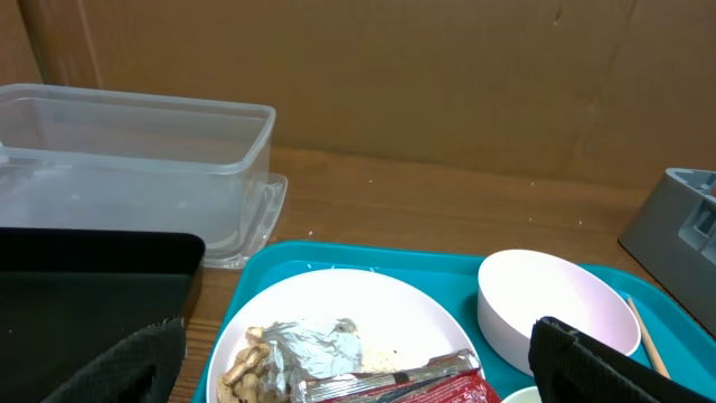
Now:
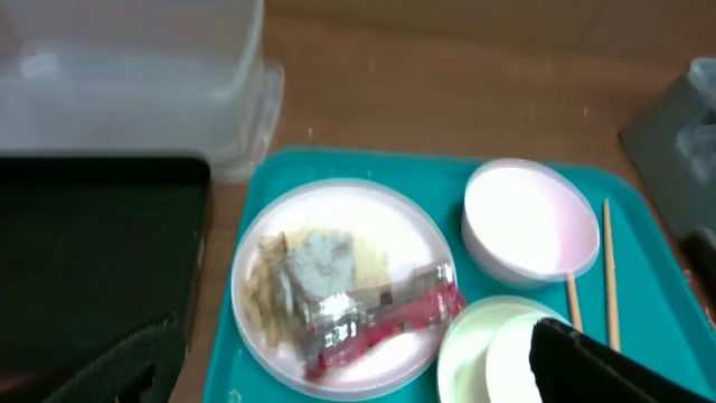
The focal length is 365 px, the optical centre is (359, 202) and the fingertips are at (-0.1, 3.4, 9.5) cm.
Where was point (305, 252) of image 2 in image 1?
[305, 325]
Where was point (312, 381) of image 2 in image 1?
out of view
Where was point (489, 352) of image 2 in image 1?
out of view
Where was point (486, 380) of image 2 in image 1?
out of view
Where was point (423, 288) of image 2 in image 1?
[444, 374]
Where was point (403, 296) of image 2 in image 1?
[423, 378]
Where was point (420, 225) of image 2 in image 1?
[433, 314]
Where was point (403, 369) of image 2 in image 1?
out of view
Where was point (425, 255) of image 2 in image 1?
[442, 347]
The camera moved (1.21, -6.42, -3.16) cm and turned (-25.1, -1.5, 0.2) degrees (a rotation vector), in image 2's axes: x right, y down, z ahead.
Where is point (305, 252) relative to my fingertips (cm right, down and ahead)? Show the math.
Same point in image 1: (305, 325)
Lens distortion: small
With the camera's turn undone = (305, 325) rotated by (25.1, 1.5, -0.2) degrees = (317, 161)
Disparity in y = 161 − 252 = -91 px
Pixels from centre = 161 − 202 = -41 px
Depth = (focal length × move down − pixels from centre × move ahead) ÷ disparity = (365 × (-6.42) − (-41) × (-3.16)) ÷ (-91) = (-2343.3 − 129.56) ÷ (-91) = -2472.86 ÷ (-91) = 27.2 cm
Right of the camera = (x − centre x) × depth ÷ focal length = (305 − 359) × 27.2 ÷ 365 = -4.0 cm
Down from the camera = (y − centre y) × depth ÷ focal length = (252 − 202) × 27.2 ÷ 365 = 3.7 cm
Offset = (right, down, depth) − fingertips = (-4.0, 3.7, 27.2) − (-0.1, 3.4, 9.5) = (-3.9, 0.3, 17.7) cm
Between the fingers? no
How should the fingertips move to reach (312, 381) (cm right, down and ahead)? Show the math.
Same point in image 1: out of view, so can't triangulate
Depth ≈ 26.5 cm
Right of the camera = (x − centre x) × depth ÷ focal length = (312 − 359) × 26.5 ÷ 365 = -3.4 cm
Down from the camera = (y − centre y) × depth ÷ focal length = (381 − 202) × 26.5 ÷ 365 = 13.0 cm
Offset = (right, down, depth) − fingertips = (-3.4, 13.0, 26.5) − (-0.1, 3.4, 9.5) = (-3.3, 9.6, 17.0) cm
Between the fingers? no
